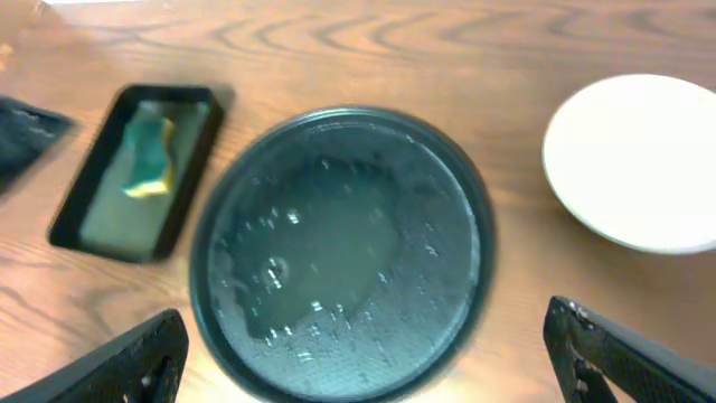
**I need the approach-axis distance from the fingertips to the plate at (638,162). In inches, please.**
Approx. 11.5 in.

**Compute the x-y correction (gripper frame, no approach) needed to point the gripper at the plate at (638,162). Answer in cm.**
29.7 cm right, 5.1 cm down.

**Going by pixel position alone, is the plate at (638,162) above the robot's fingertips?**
Yes.

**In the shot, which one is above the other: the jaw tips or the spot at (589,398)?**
The jaw tips.

